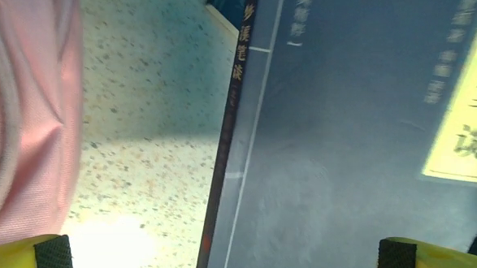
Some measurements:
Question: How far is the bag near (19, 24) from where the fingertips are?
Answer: I estimate 0.120 m.

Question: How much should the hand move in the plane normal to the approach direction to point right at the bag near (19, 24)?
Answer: It's 0.084 m left and 0.055 m up in the gripper's frame.

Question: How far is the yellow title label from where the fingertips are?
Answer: I estimate 0.111 m.

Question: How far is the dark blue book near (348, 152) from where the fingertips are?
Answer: I estimate 0.070 m.

